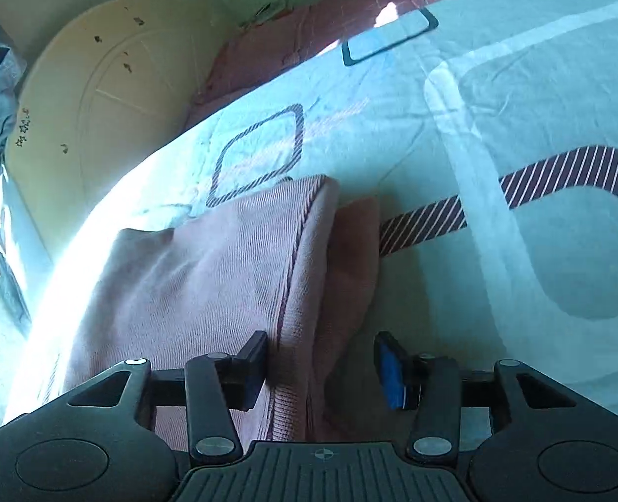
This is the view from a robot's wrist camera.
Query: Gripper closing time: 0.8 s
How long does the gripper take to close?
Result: The gripper takes 0.8 s to close.
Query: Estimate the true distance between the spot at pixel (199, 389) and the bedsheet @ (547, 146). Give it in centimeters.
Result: 20.6 cm.
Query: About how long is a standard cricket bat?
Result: A full-size cricket bat is a little under one metre long.
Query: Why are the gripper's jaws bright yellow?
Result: The gripper's jaws are mostly black, not bright yellow.
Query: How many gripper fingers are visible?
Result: Two gripper fingers are visible.
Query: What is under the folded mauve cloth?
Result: A light blue patterned sheet
